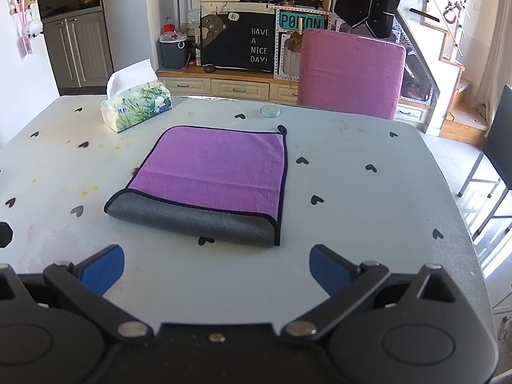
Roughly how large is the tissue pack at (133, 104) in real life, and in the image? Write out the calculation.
True span ≈ 18.9 cm
Endpoints: (103, 119), (168, 89)
Span in the image = √((168 - 103)² + (119 - 89)²) = 72 px
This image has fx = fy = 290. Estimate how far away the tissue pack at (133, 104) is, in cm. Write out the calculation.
Depth = focal length × true span / span in the image = 290 × 18.9 / 72 = 76.1 cm
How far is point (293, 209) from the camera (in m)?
0.492
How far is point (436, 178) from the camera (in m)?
0.532
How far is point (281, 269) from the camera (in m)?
0.402
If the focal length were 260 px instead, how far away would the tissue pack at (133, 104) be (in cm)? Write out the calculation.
Depth = focal length × true span / span in the image = 260 × 18.9 / 72 = 68.2 cm
